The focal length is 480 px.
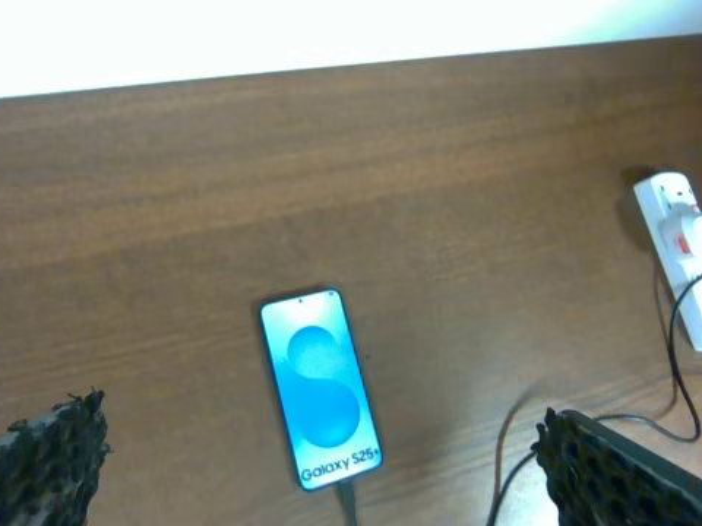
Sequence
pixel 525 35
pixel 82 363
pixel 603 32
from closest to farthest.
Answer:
pixel 82 363
pixel 525 35
pixel 603 32

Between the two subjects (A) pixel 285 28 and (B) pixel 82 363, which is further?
(A) pixel 285 28

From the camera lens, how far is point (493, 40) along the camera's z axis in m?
0.544

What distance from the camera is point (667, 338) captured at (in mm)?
543

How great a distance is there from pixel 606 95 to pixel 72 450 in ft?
2.258

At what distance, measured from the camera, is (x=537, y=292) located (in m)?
0.504

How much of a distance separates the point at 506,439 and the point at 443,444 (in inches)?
2.61

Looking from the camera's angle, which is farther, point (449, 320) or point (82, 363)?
point (449, 320)

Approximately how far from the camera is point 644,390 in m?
0.516

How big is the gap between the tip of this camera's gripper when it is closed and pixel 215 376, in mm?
320

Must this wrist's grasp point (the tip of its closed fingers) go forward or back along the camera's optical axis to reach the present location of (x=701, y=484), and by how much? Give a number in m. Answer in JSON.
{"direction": "back", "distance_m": 0.027}

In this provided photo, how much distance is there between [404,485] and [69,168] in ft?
1.306

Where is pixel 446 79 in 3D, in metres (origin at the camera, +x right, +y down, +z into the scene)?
(0.107, -0.206, 0.538)

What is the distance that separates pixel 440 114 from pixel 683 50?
41.9 cm

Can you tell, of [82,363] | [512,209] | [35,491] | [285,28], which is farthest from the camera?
[512,209]

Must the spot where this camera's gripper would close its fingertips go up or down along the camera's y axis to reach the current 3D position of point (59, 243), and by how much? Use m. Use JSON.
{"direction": "up", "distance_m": 0.050}

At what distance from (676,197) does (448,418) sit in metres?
0.384

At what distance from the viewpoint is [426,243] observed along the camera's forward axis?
0.479 meters

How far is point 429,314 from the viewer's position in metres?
0.462

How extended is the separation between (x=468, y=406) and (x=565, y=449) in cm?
37.7

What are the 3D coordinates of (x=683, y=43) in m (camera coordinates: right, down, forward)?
(0.466, -0.309, 0.680)

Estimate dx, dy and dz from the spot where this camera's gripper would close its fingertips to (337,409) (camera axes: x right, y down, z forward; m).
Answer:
(-0.007, 0.091, 0.310)

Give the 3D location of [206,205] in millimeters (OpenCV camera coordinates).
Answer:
(-130, -52, 422)

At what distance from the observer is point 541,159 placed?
550mm

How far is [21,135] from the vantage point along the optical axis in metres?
0.388

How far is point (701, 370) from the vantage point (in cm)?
54.7

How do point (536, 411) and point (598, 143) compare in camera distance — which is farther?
point (598, 143)
